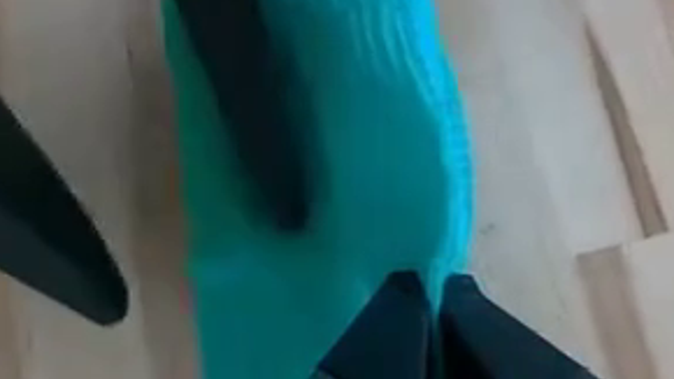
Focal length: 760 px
Prompt: What distance is the spot at (321, 287) from the camera at?
Response: 12.0 centimeters

Prompt: Next, the distance between the spot at (424, 294) and the spot at (356, 180).
Response: 2.6 centimeters

Prompt: Calculate the distance from the spot at (84, 324) to the spot at (245, 82).
Response: 8.0 centimeters

Prompt: How much distance separates the camera from the spot at (245, 82)?
Response: 10.9 centimeters

Prompt: Say the depth of the spot at (661, 247).
Response: 14.9 centimeters

Prompt: Depth estimate for the spot at (84, 324), please.
Response: 16.2 centimeters

Prompt: How far from the camera would you say the spot at (356, 180) is?
Response: 11.8 centimeters

